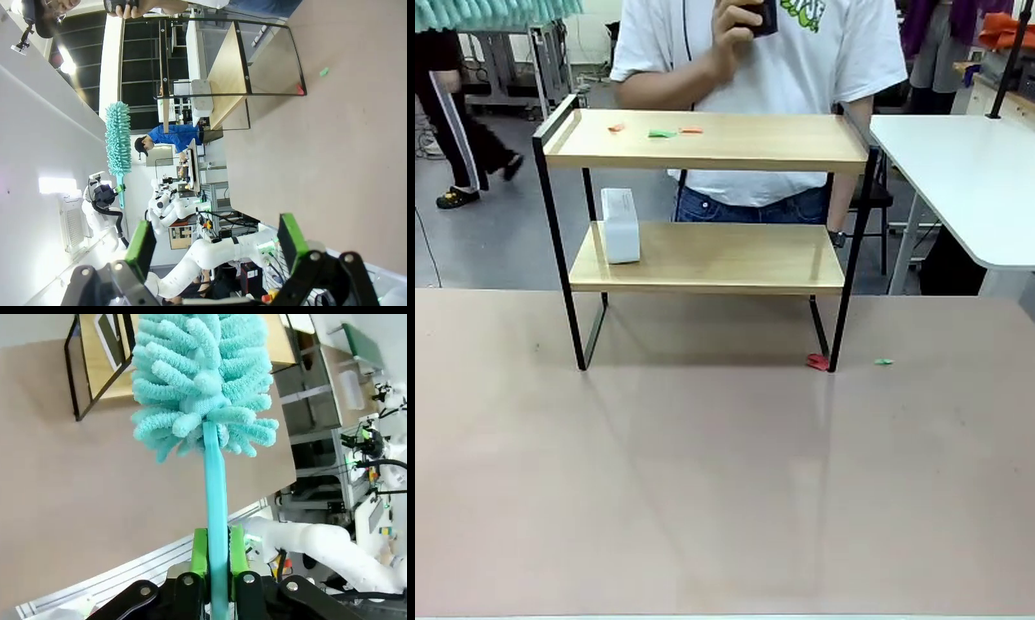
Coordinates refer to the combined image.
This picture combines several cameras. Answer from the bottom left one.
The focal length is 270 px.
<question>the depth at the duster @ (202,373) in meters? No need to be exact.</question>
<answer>0.11m.</answer>
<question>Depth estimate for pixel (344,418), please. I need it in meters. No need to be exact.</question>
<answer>1.68m.</answer>
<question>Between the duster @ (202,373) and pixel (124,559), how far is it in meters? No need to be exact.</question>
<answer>0.62m.</answer>
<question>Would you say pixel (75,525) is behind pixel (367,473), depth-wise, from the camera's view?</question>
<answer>Nope.</answer>
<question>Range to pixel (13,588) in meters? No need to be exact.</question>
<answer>0.45m.</answer>
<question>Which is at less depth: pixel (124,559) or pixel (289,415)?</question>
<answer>Pixel (124,559).</answer>
